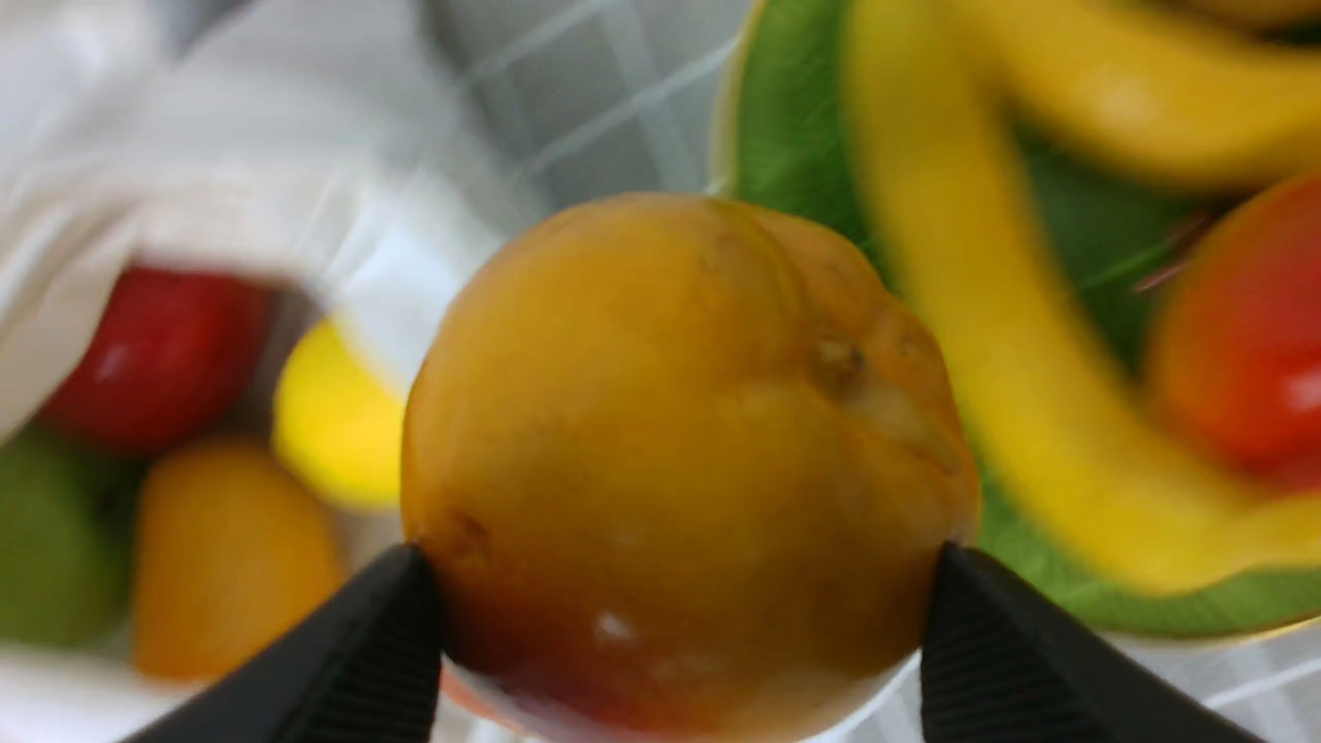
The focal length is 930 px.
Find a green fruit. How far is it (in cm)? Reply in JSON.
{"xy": [40, 536], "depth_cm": 26.6}
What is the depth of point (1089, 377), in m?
0.24
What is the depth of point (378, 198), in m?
0.24
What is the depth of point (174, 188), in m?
0.24
